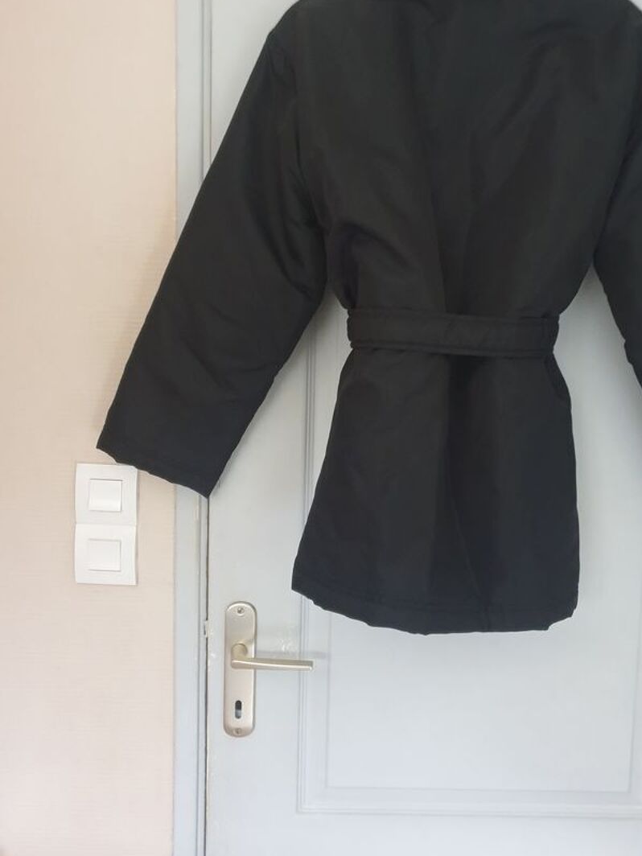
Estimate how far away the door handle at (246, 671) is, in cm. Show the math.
Edge pixels: (244, 601), (244, 737)
Physical span ~ 17.4 cm
Span in pixels = 737 - 601 = 136 px
Focal length ~ 800 px
Distance from the camera = focal length * physical span / span in pixels = 800 * 17.4 / 136 = 102.4 cm
